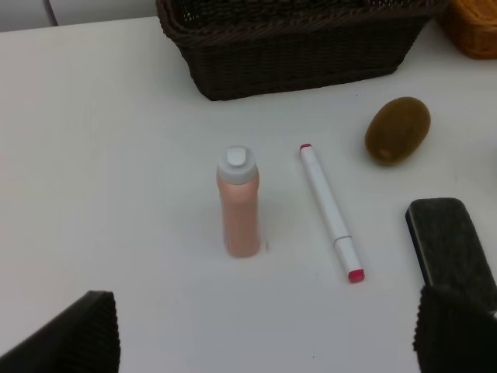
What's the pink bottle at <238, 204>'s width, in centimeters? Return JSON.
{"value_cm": 3.0}

